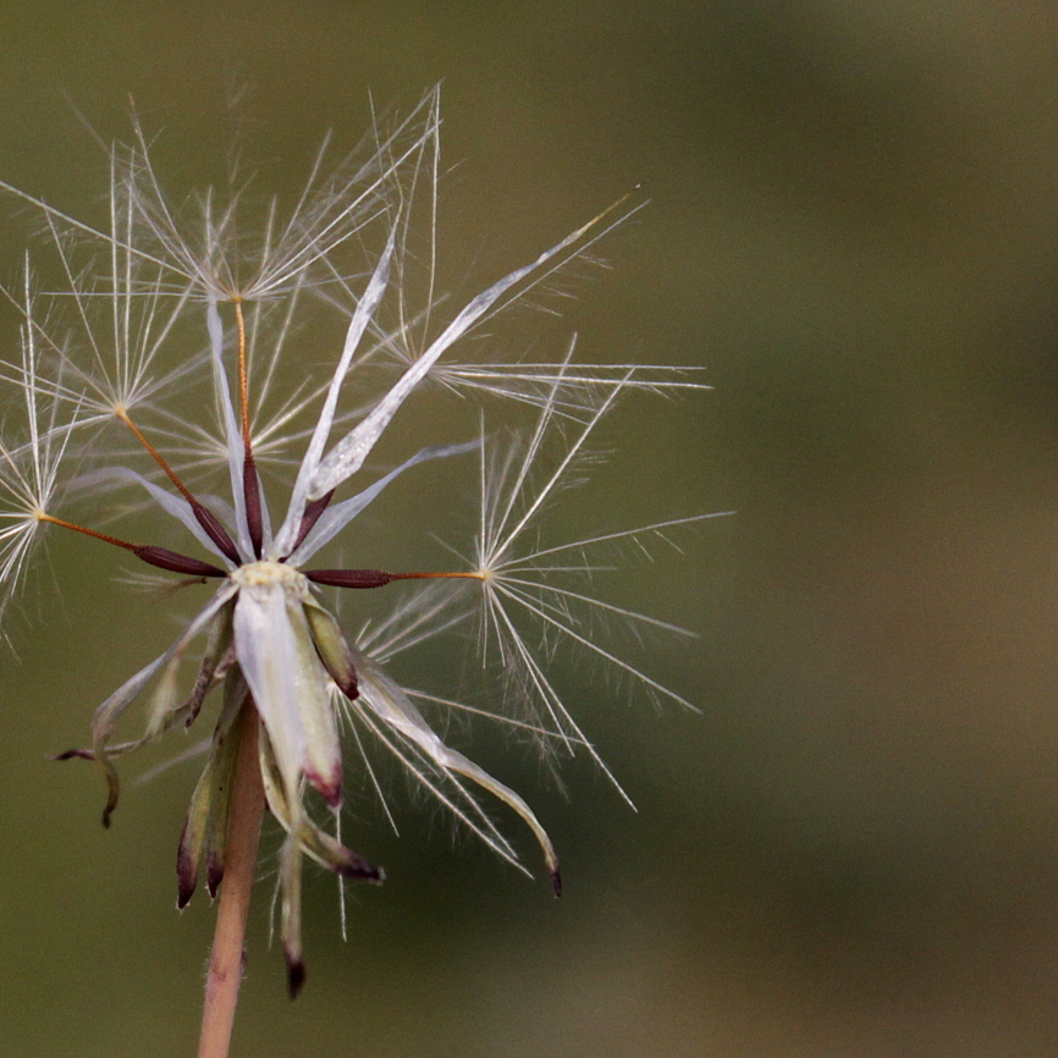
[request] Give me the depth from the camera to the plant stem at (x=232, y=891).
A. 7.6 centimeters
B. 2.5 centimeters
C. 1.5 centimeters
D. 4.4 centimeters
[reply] A. 7.6 centimeters
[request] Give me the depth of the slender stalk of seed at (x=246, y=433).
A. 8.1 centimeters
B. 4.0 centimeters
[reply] A. 8.1 centimeters
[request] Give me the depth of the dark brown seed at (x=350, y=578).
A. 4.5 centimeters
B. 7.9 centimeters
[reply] B. 7.9 centimeters
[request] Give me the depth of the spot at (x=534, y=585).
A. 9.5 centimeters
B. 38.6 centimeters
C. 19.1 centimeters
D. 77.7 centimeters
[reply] A. 9.5 centimeters
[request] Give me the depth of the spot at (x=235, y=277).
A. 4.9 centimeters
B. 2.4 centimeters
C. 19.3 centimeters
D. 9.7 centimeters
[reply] D. 9.7 centimeters
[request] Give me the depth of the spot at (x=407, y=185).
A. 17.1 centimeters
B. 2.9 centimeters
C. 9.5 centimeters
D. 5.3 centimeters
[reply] C. 9.5 centimeters
